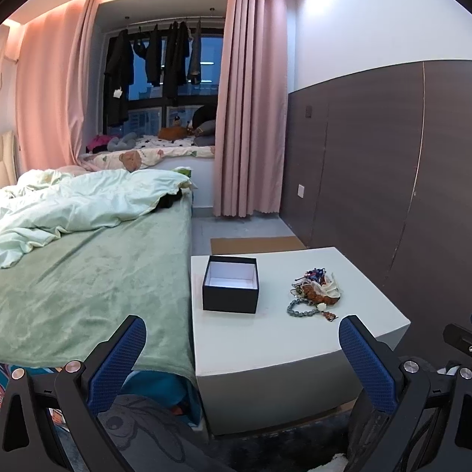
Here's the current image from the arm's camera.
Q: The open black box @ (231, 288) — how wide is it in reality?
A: roughly 4.0 inches
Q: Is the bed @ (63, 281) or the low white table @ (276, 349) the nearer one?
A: the low white table
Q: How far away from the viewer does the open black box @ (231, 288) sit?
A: roughly 16.1 inches
